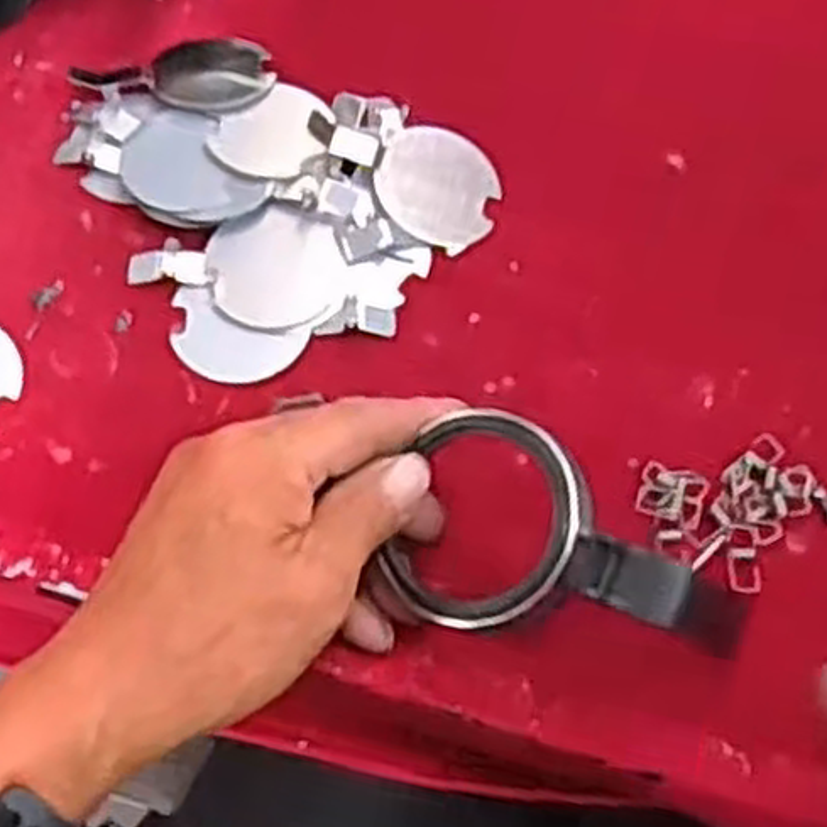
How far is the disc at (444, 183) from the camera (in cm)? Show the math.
Opposite edges: (373, 171), (493, 226)
Real span ≈ 5.4 cm
Span in the image = √((493 − 373)² + (226 − 171)²) = 132 px
Focal length ≈ 1220 px
Distance from the camera = focal length × real span / span in the image = 1220 × 5.4 / 132 = 49.9 cm
